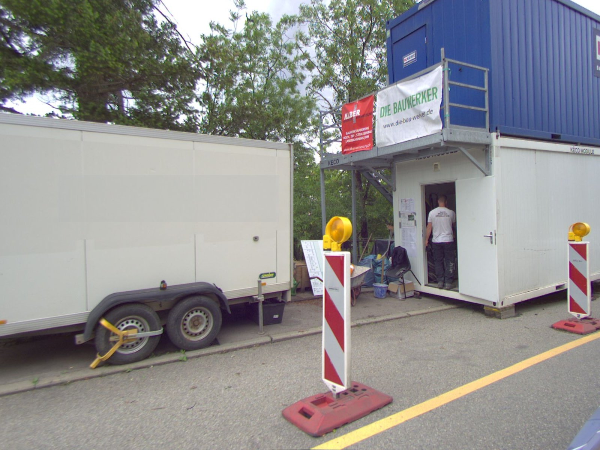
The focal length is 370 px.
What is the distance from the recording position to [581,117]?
24.1 feet

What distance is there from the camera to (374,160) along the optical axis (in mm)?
7775

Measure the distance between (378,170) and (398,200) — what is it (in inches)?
33.1

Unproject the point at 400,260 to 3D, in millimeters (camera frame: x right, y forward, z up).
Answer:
(2056, 7544, -690)

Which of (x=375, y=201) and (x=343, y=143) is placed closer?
(x=343, y=143)

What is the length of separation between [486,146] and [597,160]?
373 centimetres

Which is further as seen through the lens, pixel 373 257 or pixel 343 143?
pixel 373 257

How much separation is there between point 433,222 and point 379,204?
682cm

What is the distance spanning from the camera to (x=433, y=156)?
714cm

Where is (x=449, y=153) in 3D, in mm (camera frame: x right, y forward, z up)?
(2780, 6816, 1278)

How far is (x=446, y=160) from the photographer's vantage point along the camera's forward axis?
6.89m

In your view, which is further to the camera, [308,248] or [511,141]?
[308,248]

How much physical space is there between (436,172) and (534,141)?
175cm

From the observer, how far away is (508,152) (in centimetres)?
620

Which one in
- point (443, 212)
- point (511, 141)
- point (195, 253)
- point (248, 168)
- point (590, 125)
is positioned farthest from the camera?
point (590, 125)

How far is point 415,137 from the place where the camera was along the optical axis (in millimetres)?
6009

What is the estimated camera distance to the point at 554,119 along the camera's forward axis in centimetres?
688

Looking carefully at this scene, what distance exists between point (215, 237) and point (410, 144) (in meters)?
3.49

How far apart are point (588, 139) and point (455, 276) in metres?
4.03

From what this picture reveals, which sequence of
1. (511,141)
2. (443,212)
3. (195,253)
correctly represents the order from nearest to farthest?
1. (195,253)
2. (511,141)
3. (443,212)

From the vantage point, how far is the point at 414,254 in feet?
25.4

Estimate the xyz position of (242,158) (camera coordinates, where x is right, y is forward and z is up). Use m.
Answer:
(-0.76, 4.93, 0.84)

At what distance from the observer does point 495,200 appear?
5879 millimetres
